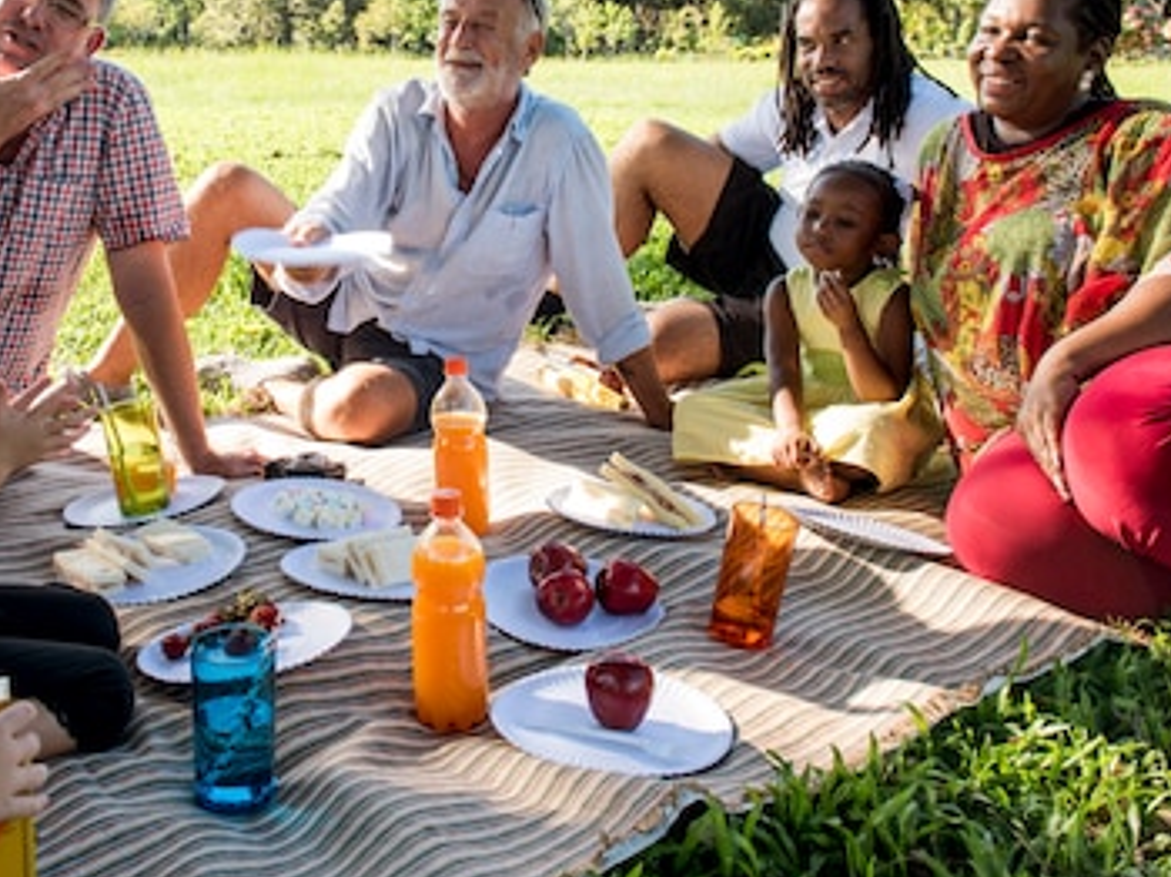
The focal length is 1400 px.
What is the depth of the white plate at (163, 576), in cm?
309.8
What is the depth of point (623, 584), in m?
2.928
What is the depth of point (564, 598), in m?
2.885
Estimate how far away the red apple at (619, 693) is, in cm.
246.1
